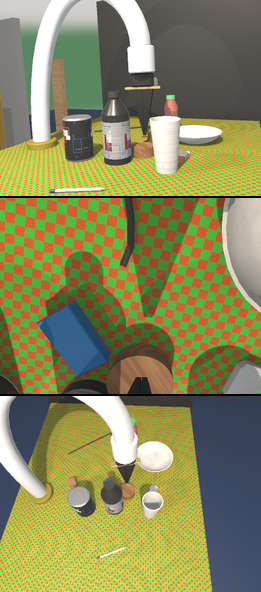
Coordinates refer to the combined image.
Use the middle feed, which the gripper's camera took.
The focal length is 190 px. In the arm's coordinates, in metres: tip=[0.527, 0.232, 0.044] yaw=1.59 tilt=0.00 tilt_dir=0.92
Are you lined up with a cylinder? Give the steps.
Cylinder: pixel (141, 366)
Going straight down, the gripper lands at: (143, 365)
Gap right in the image ~ -0.002 m
Gap up in the image ~ 0.000 m
Image right, in the arm's axes = (cos(yaw), sin(yaw)) = (cos(1.59), sin(1.59)) = (-0.019, 1.000)
Image up, in the arm's axes = (-sin(yaw), cos(yaw)) = (-1.000, -0.019)
Move = gap right * image right + gap up * image up = -0.002 * (-0.019, 1.000) + 0.000 * (-1.000, -0.019) = (0.000, -0.002) m
Target = tip + move = (0.527, 0.232) + (0.000, -0.002) = (0.527, 0.230) m
Distance to move = sqrt(0.000**2 + (-0.002)**2) = 0.002 m
Lined up (within 0.02 m)? 0.002 < 0.02, so yes
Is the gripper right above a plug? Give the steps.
Plug: pixel (243, 384)
Going straight down, the gripper lands at: (143, 365)
Gap right in the image ~ 0.094 m
Gap up in the image ~ -0.029 m
Image right, in the arm's axes = (cos(yaw), sin(yaw)) = (cos(1.59), sin(1.59)) = (-0.019, 1.000)
Image up, in the arm's axes = (-sin(yaw), cos(yaw)) = (-1.000, -0.019)
Move = gap right * image right + gap up * image up = 0.094 * (-0.019, 1.000) + (-0.029) * (-1.000, -0.019) = (0.027, 0.095) m
Target = tip + move = (0.527, 0.232) + (0.027, 0.095) = (0.554, 0.327) m
Distance to move = sqrt(0.027**2 + 0.095**2) = 0.099 m
Lined up (within 0.02 m)? 0.099 >= 0.02, so no
